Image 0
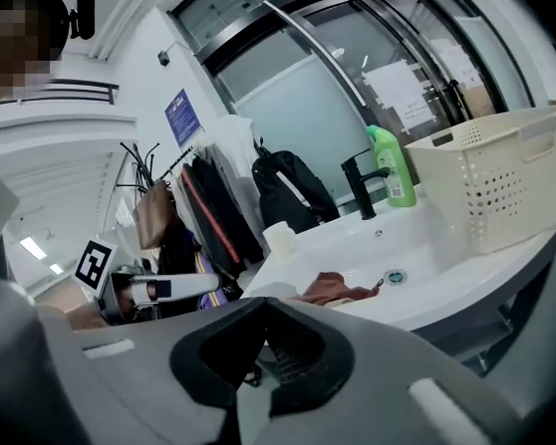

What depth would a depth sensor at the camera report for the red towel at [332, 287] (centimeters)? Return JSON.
{"value_cm": 38}
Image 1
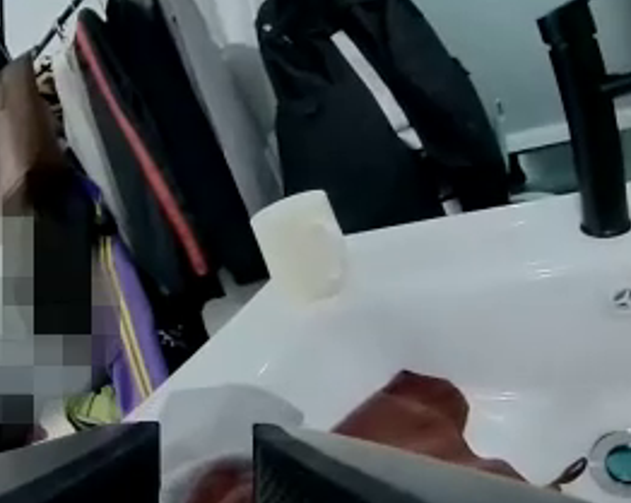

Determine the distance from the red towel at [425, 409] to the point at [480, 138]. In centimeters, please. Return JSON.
{"value_cm": 37}
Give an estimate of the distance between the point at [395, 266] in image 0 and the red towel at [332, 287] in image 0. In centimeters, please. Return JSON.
{"value_cm": 18}
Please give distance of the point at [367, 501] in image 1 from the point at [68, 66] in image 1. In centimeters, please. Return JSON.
{"value_cm": 92}
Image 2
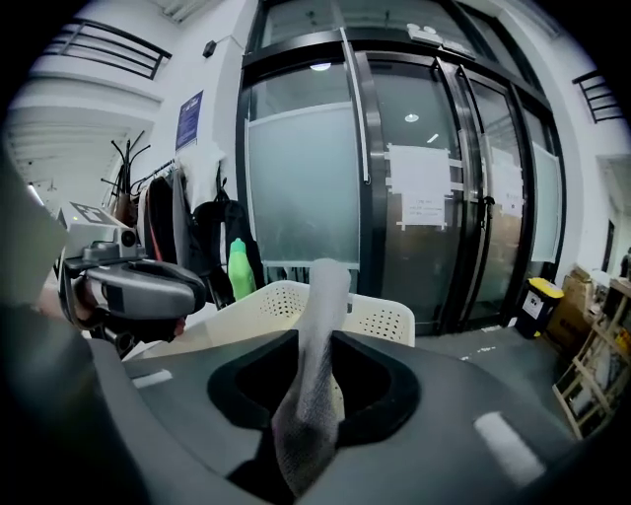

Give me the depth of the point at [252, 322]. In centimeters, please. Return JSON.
{"value_cm": 24}
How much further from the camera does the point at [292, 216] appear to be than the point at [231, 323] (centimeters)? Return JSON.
{"value_cm": 91}
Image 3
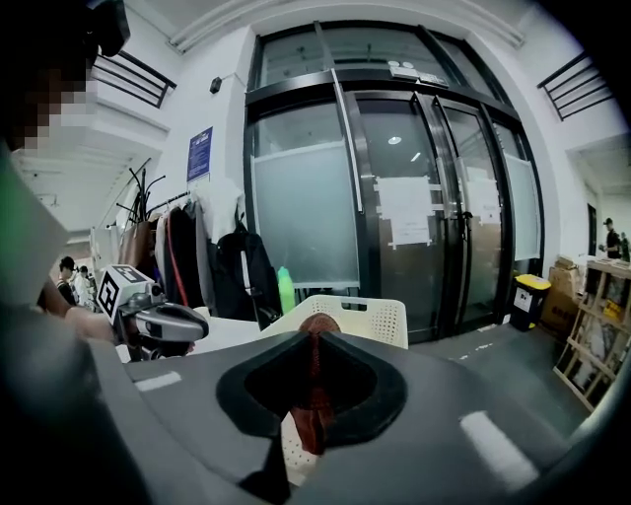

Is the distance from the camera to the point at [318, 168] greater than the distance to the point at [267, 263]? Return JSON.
{"value": true}
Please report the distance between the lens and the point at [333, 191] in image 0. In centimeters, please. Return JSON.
{"value_cm": 123}
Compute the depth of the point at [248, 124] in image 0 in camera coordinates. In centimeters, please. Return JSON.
{"value_cm": 75}
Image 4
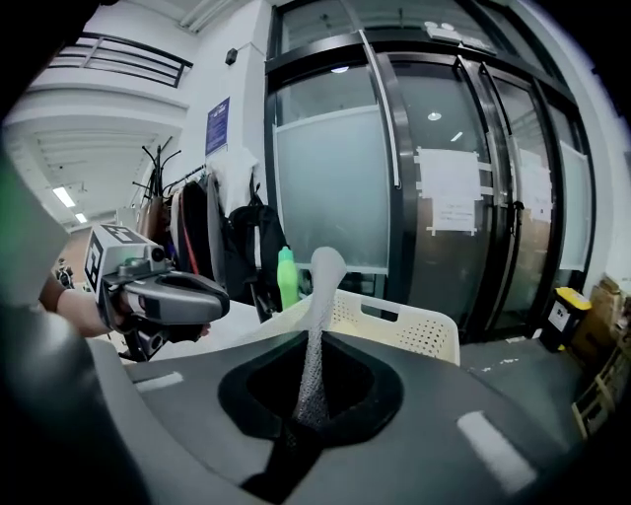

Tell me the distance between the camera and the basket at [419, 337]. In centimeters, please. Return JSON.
{"value_cm": 20}
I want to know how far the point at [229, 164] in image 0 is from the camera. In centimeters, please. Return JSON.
{"value_cm": 74}
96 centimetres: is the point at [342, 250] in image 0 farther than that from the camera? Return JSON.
{"value": false}
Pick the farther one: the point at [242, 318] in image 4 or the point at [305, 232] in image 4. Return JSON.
{"value": "point at [305, 232] in image 4"}
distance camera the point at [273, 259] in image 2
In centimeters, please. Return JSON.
{"value_cm": 126}
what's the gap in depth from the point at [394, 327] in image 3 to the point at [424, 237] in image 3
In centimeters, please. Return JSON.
{"value_cm": 74}
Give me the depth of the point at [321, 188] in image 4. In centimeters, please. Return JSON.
{"value_cm": 108}
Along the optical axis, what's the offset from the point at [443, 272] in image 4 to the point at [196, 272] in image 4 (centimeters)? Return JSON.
{"value_cm": -12}
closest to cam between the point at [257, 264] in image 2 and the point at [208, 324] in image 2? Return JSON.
{"value": "point at [208, 324] in image 2"}
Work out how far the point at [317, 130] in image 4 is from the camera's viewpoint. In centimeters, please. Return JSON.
{"value_cm": 96}
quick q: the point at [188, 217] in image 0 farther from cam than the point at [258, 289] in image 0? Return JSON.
{"value": true}
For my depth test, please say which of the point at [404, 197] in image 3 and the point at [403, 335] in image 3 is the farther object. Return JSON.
{"value": "point at [404, 197] in image 3"}
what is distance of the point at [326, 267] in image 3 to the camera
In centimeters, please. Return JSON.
{"value_cm": 128}
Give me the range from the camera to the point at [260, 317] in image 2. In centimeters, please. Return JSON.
{"value_cm": 26}
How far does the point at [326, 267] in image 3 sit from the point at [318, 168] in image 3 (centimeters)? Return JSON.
{"value_cm": 85}
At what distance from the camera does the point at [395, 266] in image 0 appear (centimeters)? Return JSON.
{"value_cm": 35}
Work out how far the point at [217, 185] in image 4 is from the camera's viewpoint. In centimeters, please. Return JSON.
{"value_cm": 77}
